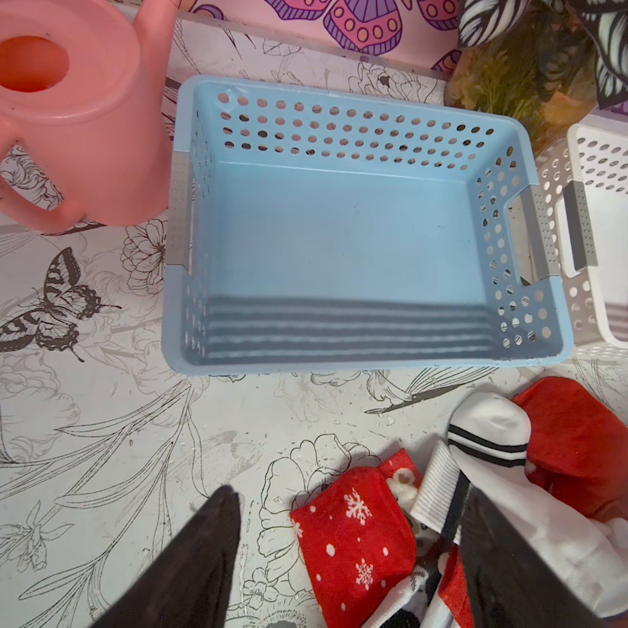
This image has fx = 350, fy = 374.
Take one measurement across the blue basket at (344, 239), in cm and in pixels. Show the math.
Real span ≈ 29.3 cm
Edges: (167, 225), (538, 225)
Span in pixels = 538 − 167 = 371 px
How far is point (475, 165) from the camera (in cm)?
36.9
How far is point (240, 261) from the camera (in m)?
0.32
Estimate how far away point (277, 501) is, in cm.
27.4
